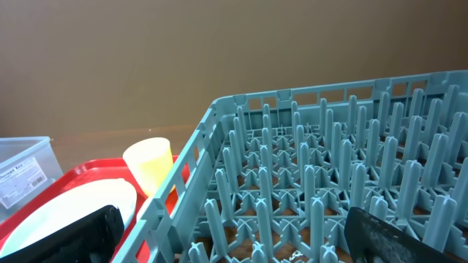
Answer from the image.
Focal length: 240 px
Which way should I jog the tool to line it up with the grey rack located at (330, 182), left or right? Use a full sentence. Relative to my fingers, the grey rack located at (330, 182) is on my right.
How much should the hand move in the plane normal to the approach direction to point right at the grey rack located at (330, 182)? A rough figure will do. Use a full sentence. The sideways and vertical offset from the gripper's axis to the grey rack located at (330, 182) is 6 in right and 6 in down.
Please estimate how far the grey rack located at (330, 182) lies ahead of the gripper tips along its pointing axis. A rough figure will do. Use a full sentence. The approach-axis offset between the TCP and the grey rack located at (330, 182) is 8 in.
